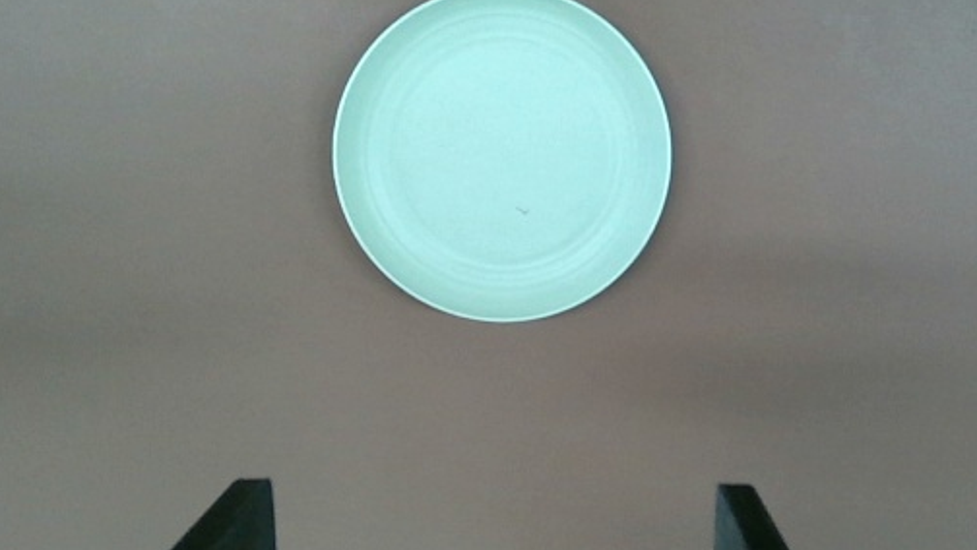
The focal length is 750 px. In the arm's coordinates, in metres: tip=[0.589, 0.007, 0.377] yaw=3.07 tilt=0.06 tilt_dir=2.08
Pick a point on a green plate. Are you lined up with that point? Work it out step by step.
Green plate: pixel (503, 155)
Where the gripper would land: (514, 229)
Offset right in the image: about -0.007 m
Offset up in the image: about 0.050 m
Image right, in the arm's axes = (cos(yaw), sin(yaw)) = (cos(3.07), sin(3.07)) = (-0.997, 0.072)
Image up, in the arm's axes = (-sin(yaw), cos(yaw)) = (-0.072, -0.997)
Move = offset right * image right + offset up * image up = -0.007 * (-0.997, 0.072) + 0.050 * (-0.072, -0.997) = (0.003, -0.050) m
New position = tip + move = (0.589, 0.007) + (0.003, -0.050) = (0.592, -0.043) m
Length of the move = sqrt(0.003^2 + (-0.050)^2) = 0.050 m
Lined up (within 0.02 m)? 0.050 >= 0.02, so no
